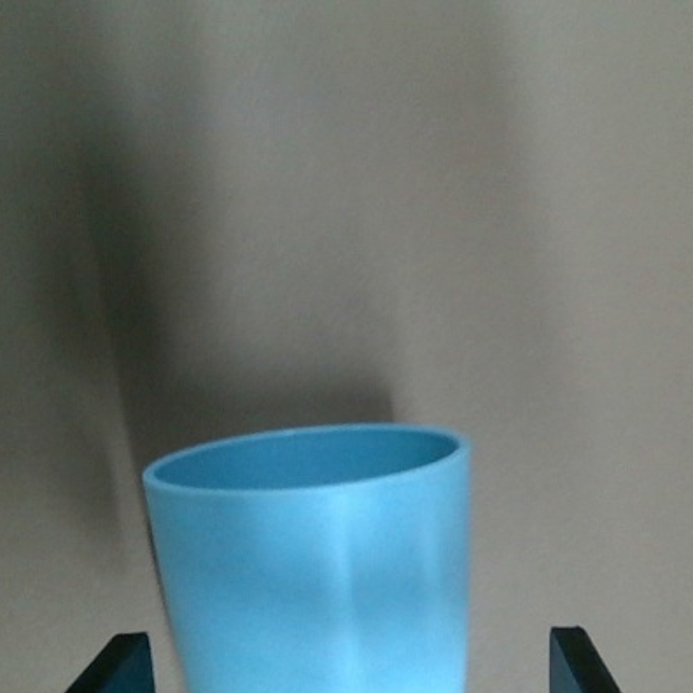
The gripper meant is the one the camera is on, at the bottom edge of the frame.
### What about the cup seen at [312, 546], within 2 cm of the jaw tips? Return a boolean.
false

